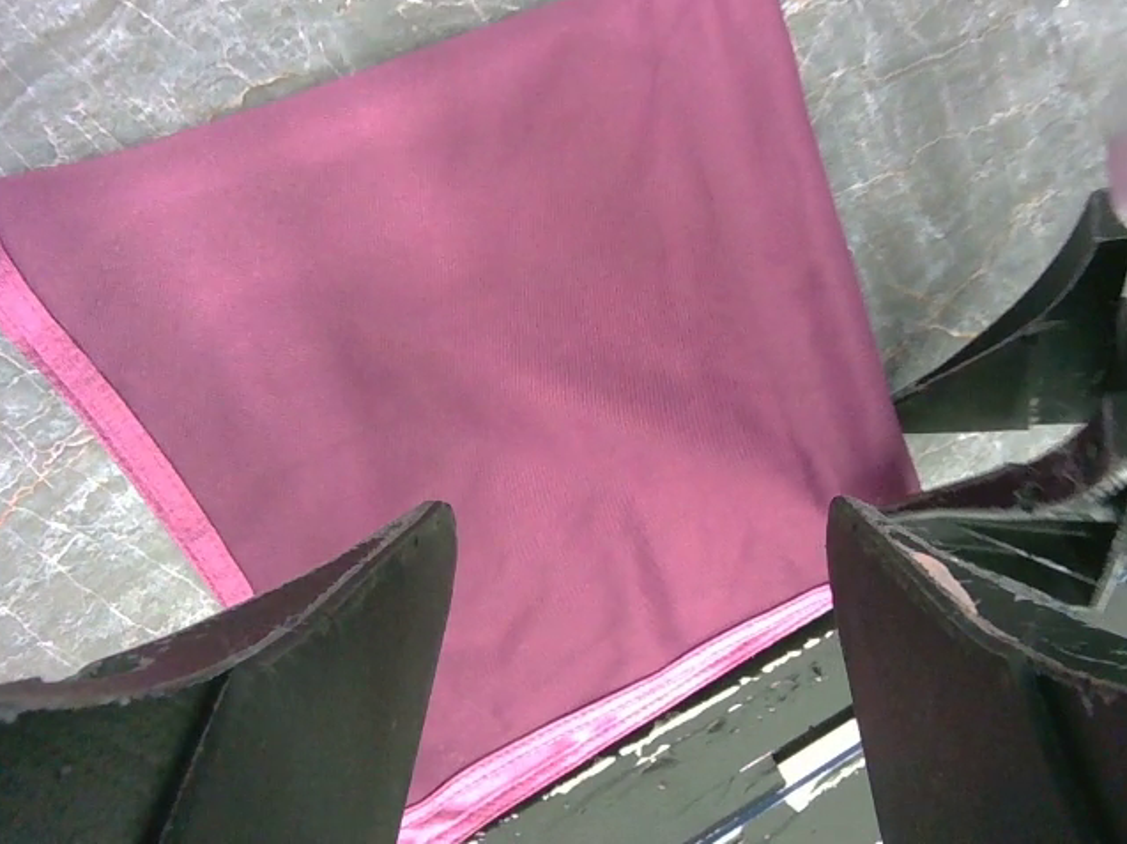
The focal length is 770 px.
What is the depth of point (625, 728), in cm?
29.6
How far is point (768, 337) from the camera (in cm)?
28.6
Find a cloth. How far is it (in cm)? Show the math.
Position in the image: (466, 285)
Opposite edges: (168, 528), (862, 307)
Size in pixels = sqrt((862 - 168)**2 + (528 - 307)**2) = 728 px
Real size ~ 24.9 cm
Distance from the camera = focal length * real size / size in pixels = 770 * 24.9 / 728 = 26.3 cm
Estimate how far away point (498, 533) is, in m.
0.264
